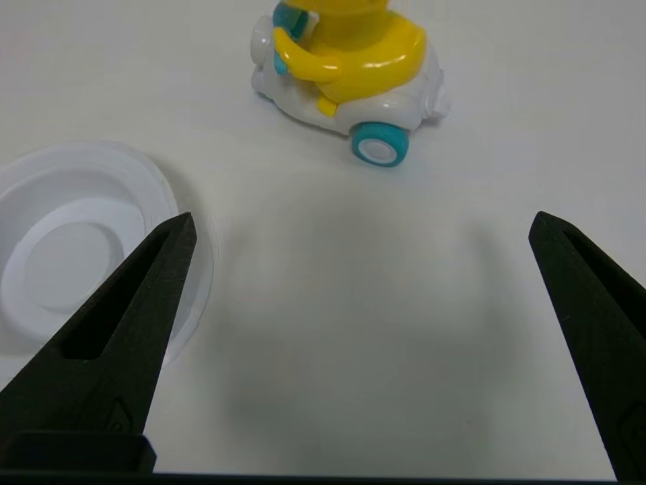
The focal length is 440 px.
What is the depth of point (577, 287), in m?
0.095
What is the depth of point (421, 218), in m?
0.199
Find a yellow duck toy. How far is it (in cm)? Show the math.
Pixel: (361, 54)
Endpoints: (280, 58), (424, 58)
Size in the image = 424 - 280 = 144 px
Real size ≈ 5.6 cm
Depth = focal length * real size / size in the image = 440 * 5.6 / 144 = 17.1 cm
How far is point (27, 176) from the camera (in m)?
0.183
